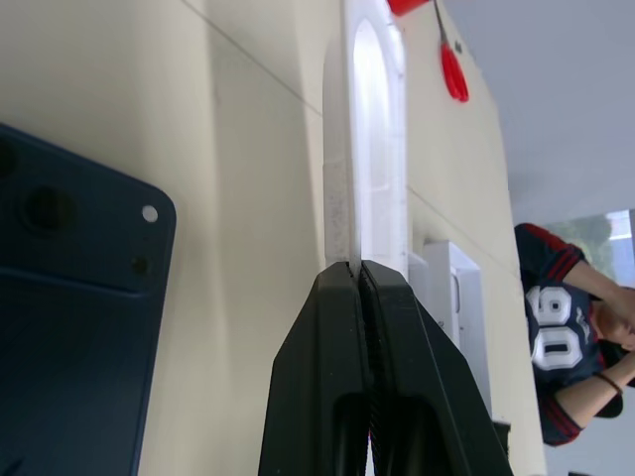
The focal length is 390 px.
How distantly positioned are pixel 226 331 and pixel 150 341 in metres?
0.039

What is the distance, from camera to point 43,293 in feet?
0.385

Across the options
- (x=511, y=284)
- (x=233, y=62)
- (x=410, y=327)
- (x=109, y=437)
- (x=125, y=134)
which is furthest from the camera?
(x=511, y=284)

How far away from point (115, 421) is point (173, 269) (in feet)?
0.195

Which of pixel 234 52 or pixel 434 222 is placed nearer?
pixel 234 52

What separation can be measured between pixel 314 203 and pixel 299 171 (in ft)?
0.074

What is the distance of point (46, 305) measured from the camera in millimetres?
117

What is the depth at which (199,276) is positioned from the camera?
17.1cm

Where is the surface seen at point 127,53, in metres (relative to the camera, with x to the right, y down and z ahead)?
(-0.081, -0.079, 0.164)

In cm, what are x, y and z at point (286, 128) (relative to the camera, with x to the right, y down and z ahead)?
(-1.9, -6.9, 24.1)

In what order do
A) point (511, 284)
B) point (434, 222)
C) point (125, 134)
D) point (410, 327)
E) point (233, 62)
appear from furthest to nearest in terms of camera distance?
1. point (511, 284)
2. point (434, 222)
3. point (233, 62)
4. point (125, 134)
5. point (410, 327)

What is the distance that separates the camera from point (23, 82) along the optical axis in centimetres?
13.0

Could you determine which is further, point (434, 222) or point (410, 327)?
point (434, 222)

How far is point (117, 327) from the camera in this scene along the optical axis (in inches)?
5.23

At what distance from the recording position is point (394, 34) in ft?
0.572

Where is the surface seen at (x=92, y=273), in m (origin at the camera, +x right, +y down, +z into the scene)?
(-0.075, 0.011, 0.129)

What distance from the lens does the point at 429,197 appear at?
0.419 m

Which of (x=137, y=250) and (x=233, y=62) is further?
(x=233, y=62)

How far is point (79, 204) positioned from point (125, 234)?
0.059 ft

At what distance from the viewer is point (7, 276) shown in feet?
0.364

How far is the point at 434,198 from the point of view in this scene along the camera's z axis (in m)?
0.429

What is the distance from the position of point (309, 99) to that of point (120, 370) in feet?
0.671

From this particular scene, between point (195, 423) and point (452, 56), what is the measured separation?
588 millimetres
